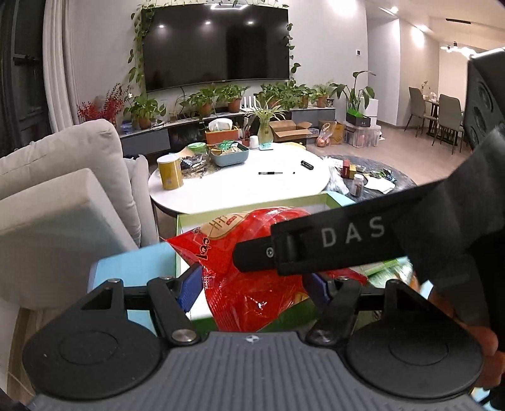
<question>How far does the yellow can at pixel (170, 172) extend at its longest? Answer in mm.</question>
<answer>Roughly 129 mm</answer>
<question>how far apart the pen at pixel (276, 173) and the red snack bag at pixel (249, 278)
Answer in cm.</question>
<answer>Roughly 80.4 cm</answer>
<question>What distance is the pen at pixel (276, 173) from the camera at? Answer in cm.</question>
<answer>Roughly 90.8 cm</answer>
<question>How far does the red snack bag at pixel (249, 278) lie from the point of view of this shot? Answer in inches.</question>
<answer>Roughly 5.2 in</answer>
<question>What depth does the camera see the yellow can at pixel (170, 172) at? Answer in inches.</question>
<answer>Roughly 31.8 in</answer>
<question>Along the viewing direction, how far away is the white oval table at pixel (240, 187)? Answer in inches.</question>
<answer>Roughly 32.2 in</answer>
